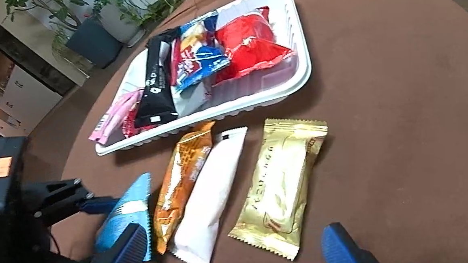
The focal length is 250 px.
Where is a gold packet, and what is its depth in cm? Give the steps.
Pixel: (281, 185)
Opposite edges: (262, 248), (302, 120)
Size in pixels = sqrt((302 - 262)^2 + (248 - 120)^2) = 134 px
True size ≈ 9.9 cm
Depth = focal length * true size / size in pixels = 250 * 9.9 / 134 = 18.5 cm
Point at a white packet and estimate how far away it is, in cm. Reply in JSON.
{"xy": [210, 197], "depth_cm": 19.5}
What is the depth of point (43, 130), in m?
3.008
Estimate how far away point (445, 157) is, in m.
0.121
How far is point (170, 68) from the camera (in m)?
0.270
